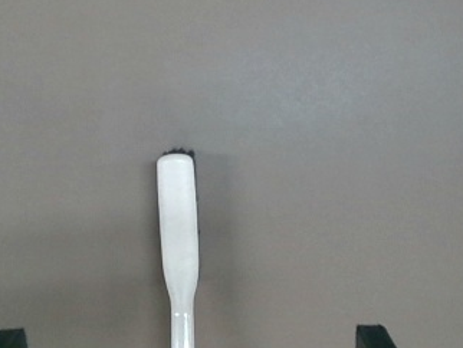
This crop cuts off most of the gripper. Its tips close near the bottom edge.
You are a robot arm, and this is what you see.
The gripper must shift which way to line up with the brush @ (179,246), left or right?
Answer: left
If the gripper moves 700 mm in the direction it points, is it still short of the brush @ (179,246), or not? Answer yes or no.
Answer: no
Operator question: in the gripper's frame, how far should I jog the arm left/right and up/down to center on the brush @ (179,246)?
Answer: left: 38 mm; down: 106 mm
